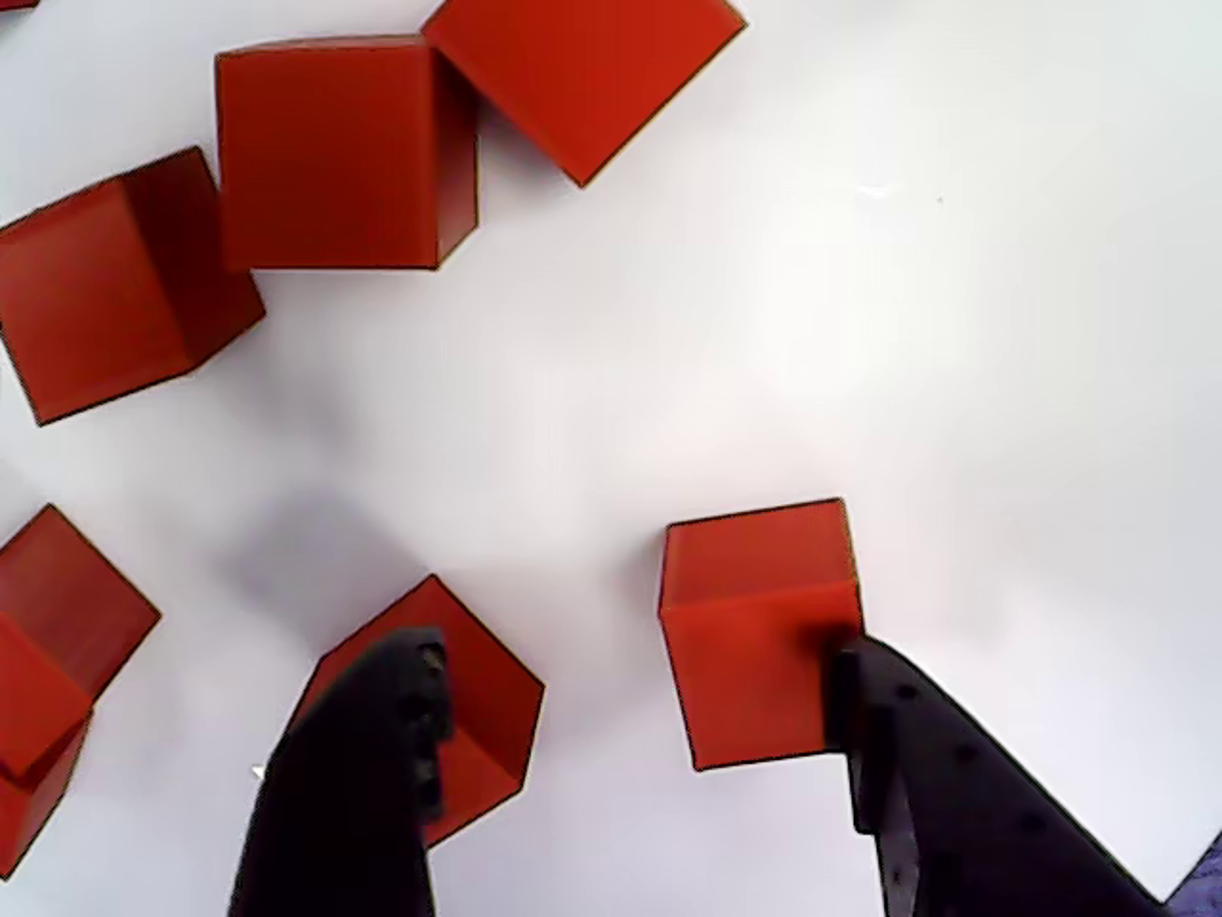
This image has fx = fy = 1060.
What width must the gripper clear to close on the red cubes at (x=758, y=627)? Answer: 0.8 inches
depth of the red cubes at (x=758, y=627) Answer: 4.4 inches
